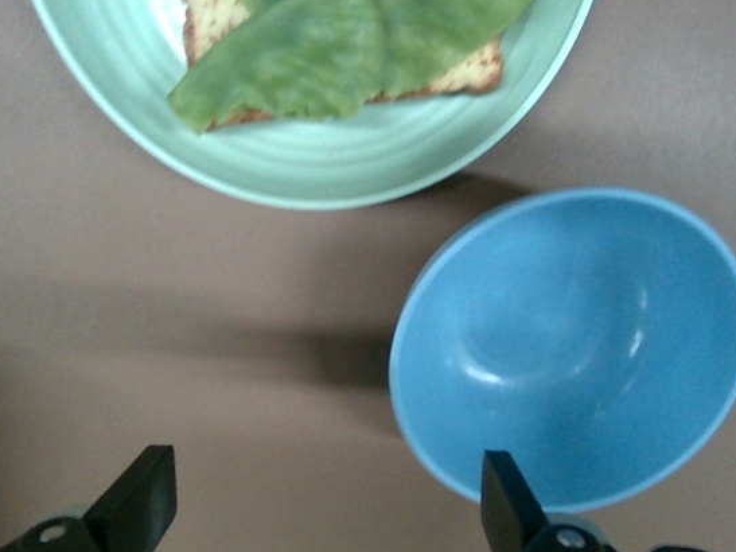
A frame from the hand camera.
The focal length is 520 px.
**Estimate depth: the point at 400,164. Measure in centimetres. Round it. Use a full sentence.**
The camera sees the point at 400,164 at a depth of 21 centimetres.

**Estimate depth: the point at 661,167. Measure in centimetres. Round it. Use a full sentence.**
The camera sees the point at 661,167 at a depth of 23 centimetres.

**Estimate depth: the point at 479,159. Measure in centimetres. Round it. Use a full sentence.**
The camera sees the point at 479,159 at a depth of 22 centimetres.

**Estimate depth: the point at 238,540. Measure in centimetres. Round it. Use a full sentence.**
The camera sees the point at 238,540 at a depth of 28 centimetres.

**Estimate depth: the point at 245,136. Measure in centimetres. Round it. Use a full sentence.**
The camera sees the point at 245,136 at a depth of 20 centimetres.

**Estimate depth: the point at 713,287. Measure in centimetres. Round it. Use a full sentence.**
The camera sees the point at 713,287 at a depth of 20 centimetres.

